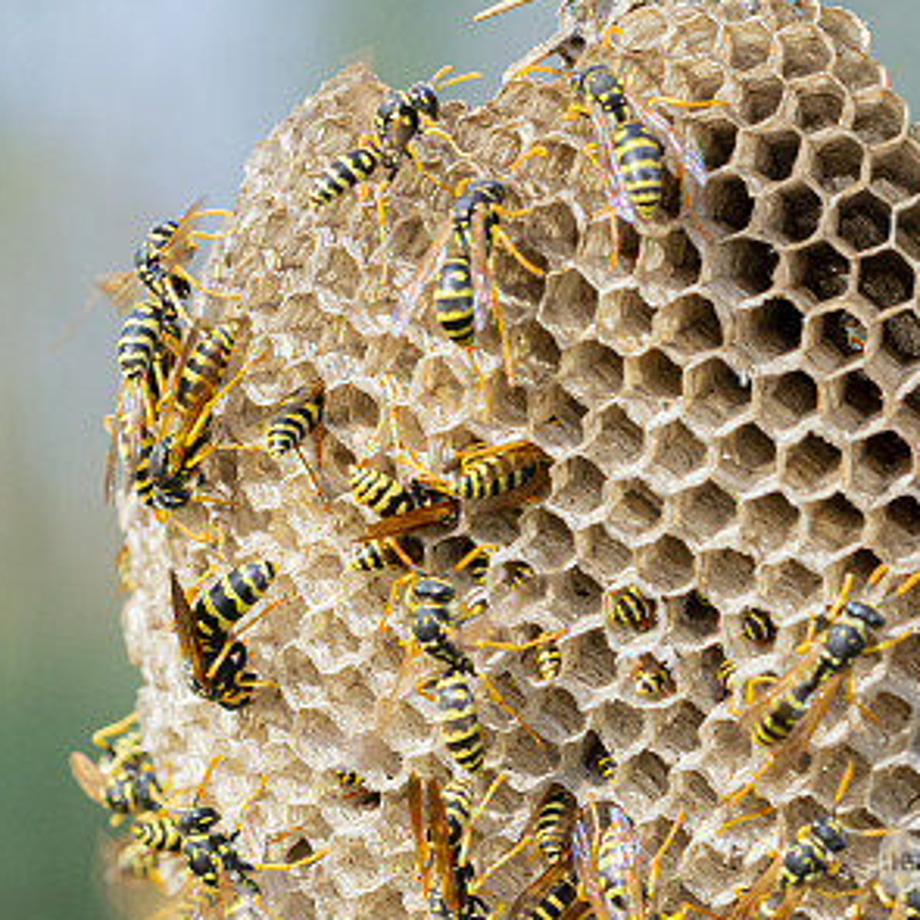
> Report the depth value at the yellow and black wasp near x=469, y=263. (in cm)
21.3 centimeters
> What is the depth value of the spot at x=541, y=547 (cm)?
22.1 centimeters
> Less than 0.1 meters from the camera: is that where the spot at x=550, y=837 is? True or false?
False
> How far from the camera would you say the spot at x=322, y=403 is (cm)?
22.7 centimeters
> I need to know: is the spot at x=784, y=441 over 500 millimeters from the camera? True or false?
False
